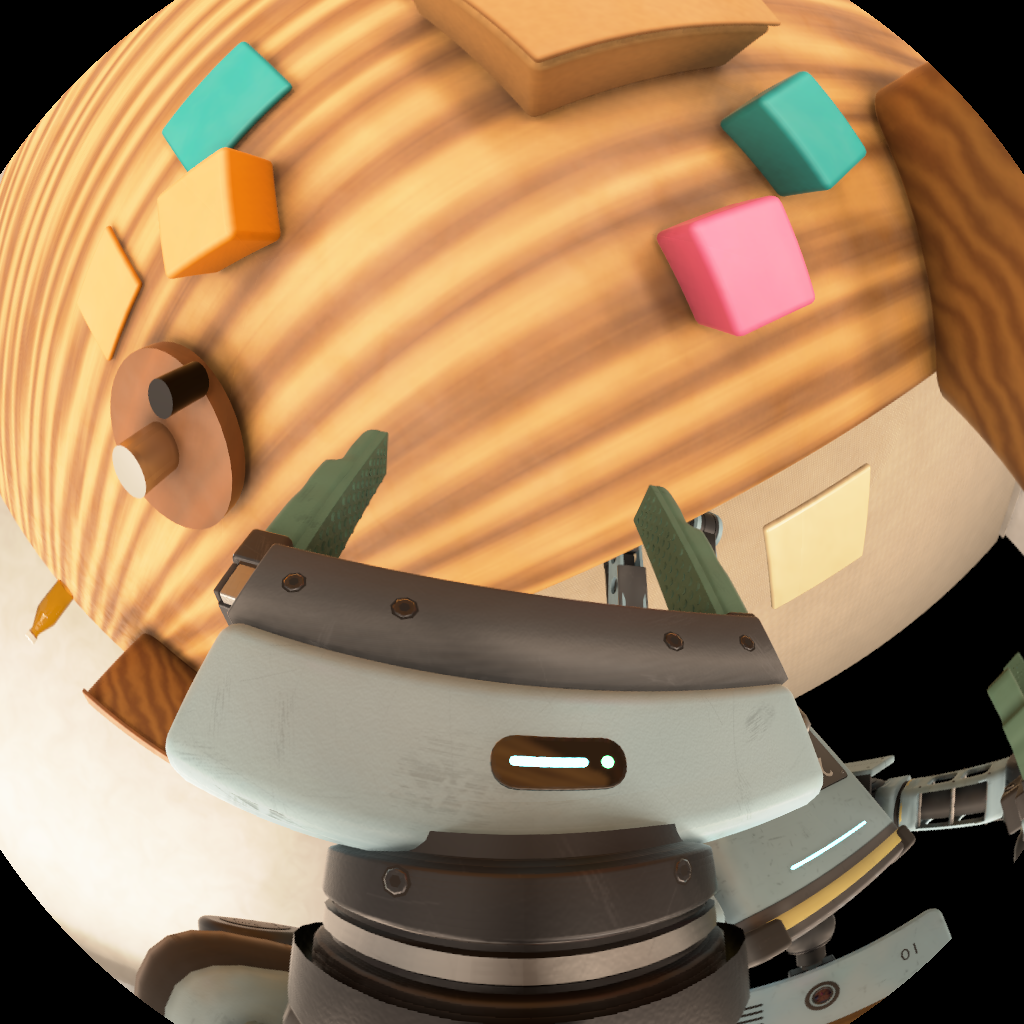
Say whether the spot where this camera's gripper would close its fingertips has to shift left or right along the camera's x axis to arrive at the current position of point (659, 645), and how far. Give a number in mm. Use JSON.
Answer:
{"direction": "right", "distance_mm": 25}

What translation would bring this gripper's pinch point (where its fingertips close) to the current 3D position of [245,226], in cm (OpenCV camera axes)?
(-13.9, -13.1, -3.9)

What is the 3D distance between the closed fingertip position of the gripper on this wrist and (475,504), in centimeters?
10.6

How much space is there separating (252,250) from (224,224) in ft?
0.14

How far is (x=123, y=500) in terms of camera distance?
0.25m

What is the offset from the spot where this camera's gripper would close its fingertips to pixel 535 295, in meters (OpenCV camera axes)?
(0.010, -0.103, 0.024)

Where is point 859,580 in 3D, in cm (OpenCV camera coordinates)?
(230.7, 45.5, 165.3)

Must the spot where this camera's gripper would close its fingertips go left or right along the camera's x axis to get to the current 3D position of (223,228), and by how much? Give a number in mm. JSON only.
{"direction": "left", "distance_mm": 145}

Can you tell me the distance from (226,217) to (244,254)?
0.05 metres

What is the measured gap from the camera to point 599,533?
0.875 feet

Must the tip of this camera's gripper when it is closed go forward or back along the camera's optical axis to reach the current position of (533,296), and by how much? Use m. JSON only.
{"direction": "forward", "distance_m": 0.024}

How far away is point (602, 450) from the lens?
22.9 cm

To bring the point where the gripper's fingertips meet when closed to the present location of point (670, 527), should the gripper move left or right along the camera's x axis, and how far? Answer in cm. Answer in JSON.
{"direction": "right", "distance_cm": 5.6}

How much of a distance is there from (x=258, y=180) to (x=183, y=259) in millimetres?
60

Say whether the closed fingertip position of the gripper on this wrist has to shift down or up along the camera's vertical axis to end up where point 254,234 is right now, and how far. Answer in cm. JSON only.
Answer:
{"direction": "up", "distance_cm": 13.2}

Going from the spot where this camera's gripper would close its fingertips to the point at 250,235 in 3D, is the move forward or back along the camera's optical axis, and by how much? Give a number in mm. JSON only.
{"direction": "back", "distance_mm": 32}

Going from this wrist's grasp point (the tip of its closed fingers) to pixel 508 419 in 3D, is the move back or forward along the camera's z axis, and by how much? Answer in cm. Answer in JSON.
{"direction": "forward", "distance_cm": 6.6}

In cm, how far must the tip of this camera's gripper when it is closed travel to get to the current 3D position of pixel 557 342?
9.2

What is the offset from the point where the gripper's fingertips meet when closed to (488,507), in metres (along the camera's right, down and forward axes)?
(-0.019, 0.011, 0.103)

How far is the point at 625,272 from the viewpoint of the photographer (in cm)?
16.6
